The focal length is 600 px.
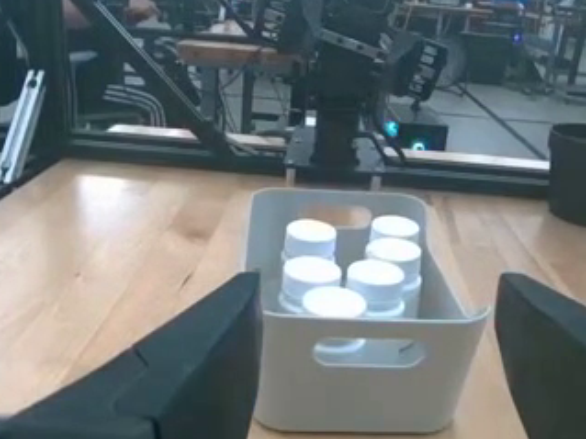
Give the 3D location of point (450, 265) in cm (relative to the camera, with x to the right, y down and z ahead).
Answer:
(15.0, 4.3, 55.5)

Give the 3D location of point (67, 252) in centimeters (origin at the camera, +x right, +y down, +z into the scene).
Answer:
(-19.8, 2.9, 53.4)

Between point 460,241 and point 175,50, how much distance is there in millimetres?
1555

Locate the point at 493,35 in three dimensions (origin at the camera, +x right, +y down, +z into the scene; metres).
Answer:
(1.614, -1.477, 4.690)

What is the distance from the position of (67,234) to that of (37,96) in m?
0.233

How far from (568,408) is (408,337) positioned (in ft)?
0.719

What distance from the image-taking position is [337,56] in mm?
580

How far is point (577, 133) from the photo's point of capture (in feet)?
2.321

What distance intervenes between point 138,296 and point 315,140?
0.358 meters

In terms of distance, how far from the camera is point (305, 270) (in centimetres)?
36.6

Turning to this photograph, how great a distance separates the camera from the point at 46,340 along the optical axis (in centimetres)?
40.9

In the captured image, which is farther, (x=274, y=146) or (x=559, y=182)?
(x=274, y=146)

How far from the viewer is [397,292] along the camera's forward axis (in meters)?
0.361

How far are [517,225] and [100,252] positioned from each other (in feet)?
1.454

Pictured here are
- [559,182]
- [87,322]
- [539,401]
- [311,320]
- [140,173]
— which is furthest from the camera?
[140,173]

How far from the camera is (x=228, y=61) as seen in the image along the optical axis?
188.7cm

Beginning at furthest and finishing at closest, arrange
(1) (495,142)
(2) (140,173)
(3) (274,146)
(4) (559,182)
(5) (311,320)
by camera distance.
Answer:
(1) (495,142)
(3) (274,146)
(2) (140,173)
(4) (559,182)
(5) (311,320)

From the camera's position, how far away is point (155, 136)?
816mm

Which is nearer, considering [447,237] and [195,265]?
[195,265]

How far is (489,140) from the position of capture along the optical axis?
3.592m

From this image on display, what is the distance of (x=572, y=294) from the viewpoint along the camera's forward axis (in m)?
0.514

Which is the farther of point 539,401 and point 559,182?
point 559,182

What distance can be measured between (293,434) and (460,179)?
0.503 m
